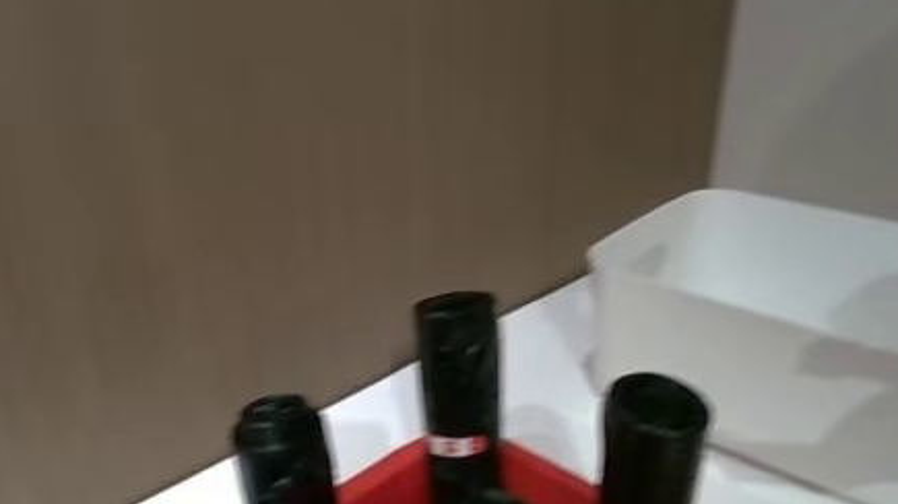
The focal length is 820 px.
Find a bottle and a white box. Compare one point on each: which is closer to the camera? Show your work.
Bottle: at (287, 478), depth ≈ 34.2 cm
White box: at (866, 354), depth ≈ 45.2 cm
Compare the depths: 34.2 < 45.2
Closer: bottle
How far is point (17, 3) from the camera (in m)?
0.403
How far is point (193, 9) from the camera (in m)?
0.463
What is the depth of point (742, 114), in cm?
86.1
